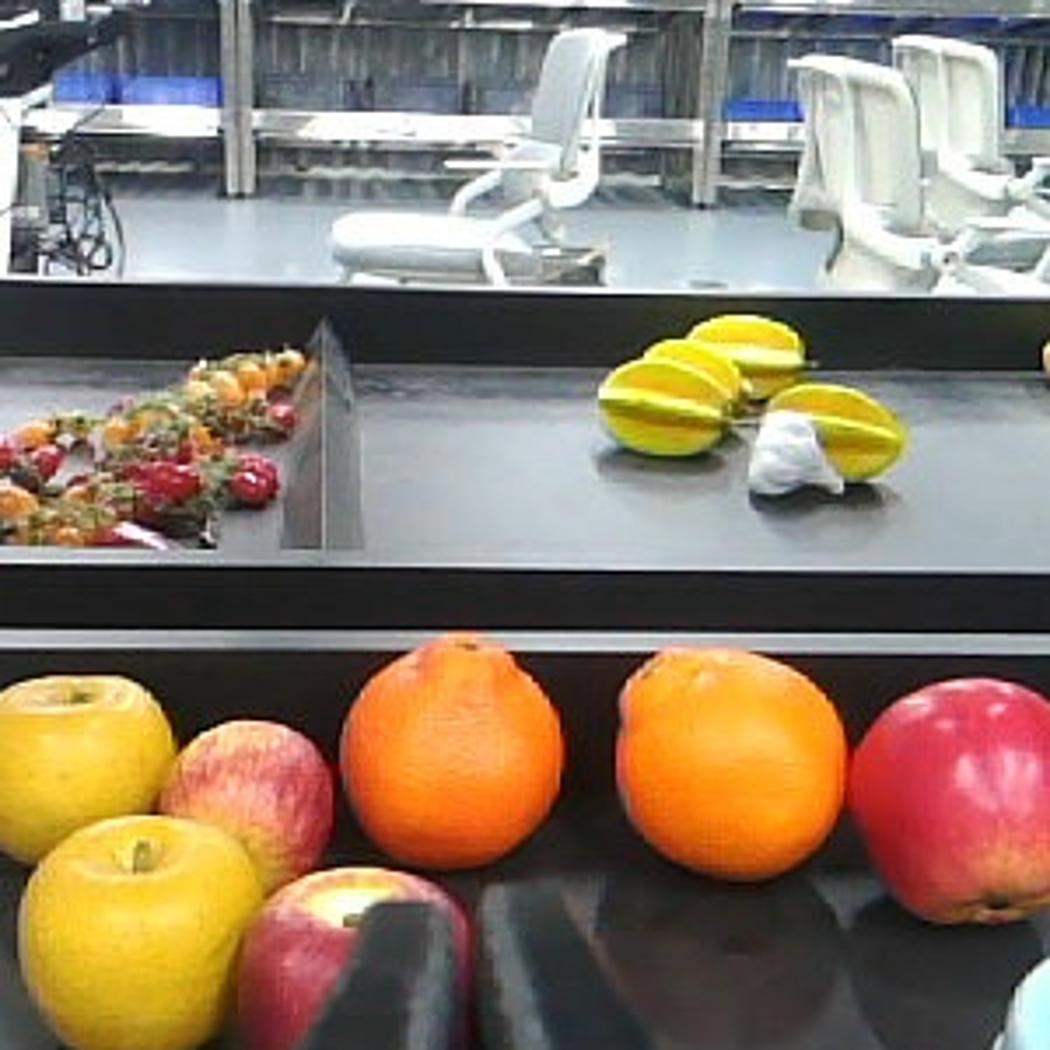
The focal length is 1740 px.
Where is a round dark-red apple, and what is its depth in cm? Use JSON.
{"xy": [974, 782], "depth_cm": 64.7}
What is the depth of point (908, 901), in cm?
67.5
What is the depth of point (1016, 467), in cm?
128.2
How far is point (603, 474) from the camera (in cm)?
123.2
